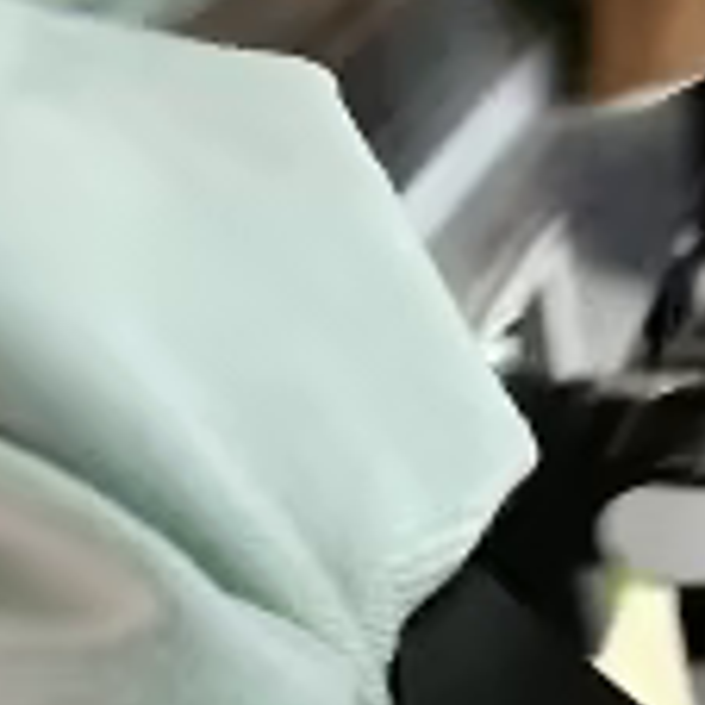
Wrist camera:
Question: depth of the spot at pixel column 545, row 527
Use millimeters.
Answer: 726 millimeters.

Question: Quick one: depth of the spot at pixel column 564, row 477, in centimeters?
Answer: 71.9 centimeters.

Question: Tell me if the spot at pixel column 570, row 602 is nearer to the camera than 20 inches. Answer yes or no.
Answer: No.

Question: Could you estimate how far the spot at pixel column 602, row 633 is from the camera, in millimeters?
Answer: 756 millimeters.

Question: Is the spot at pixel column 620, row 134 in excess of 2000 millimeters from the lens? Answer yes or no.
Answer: No.

